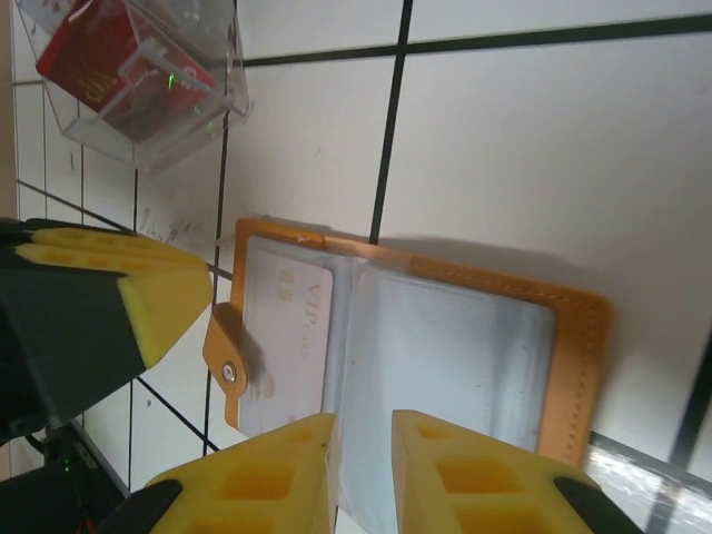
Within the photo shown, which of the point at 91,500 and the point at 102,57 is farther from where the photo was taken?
the point at 91,500

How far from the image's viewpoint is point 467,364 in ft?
0.417

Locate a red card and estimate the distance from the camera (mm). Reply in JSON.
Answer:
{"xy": [106, 61], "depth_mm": 198}

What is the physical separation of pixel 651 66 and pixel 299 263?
123mm

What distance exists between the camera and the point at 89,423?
0.383 meters

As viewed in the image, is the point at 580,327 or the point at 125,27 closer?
the point at 580,327

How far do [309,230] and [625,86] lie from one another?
114mm

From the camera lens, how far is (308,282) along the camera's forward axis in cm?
16.7

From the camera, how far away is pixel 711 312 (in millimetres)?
96

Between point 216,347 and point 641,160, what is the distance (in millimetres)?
176

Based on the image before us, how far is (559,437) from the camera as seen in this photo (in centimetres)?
11.3

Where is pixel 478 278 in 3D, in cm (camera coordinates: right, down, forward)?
(3.6, 0.2, 12.9)

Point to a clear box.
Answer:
(167, 128)

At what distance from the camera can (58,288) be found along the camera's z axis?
0.134 metres

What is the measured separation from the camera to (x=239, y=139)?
20.4 centimetres

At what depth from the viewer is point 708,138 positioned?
94 mm

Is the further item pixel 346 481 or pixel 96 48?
pixel 96 48

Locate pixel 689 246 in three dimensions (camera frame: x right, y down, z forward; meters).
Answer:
(0.075, -0.006, 0.098)

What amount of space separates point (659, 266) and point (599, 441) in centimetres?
4.7
